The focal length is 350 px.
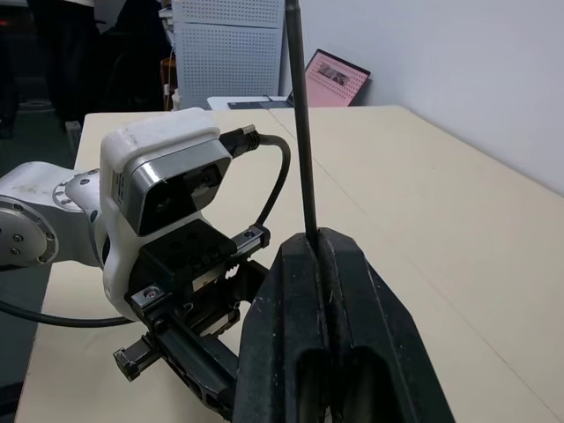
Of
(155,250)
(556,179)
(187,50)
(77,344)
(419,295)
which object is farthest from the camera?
(187,50)

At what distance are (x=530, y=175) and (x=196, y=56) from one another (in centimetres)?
106.9

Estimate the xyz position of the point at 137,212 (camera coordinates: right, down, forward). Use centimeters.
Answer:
(-5.2, 0.1, 12.8)

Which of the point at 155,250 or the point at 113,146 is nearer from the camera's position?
the point at 113,146

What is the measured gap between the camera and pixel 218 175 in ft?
0.487

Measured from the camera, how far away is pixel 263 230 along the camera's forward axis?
0.191 meters

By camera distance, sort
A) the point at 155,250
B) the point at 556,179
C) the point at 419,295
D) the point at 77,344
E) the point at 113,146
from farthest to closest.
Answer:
the point at 556,179 → the point at 419,295 → the point at 77,344 → the point at 155,250 → the point at 113,146

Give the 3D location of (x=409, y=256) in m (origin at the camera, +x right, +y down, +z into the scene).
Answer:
(0.152, 0.053, 0.401)

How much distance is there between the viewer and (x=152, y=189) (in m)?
0.119

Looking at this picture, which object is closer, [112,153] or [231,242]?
[112,153]

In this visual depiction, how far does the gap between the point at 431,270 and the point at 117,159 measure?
0.359 m

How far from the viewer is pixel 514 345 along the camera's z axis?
31.5 centimetres

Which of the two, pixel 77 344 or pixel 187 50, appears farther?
pixel 187 50

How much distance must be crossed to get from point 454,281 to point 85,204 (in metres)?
0.359

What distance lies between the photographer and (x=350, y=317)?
0.203 feet

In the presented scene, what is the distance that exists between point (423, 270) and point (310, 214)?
32.1cm

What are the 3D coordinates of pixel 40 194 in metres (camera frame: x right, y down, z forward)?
(-0.144, -0.010, 0.208)

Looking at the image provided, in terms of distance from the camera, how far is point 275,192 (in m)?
0.243

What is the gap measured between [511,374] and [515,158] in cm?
47.5

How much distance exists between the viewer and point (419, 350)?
0.199 feet

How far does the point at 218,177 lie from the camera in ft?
0.492

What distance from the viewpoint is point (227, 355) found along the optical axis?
12.8cm
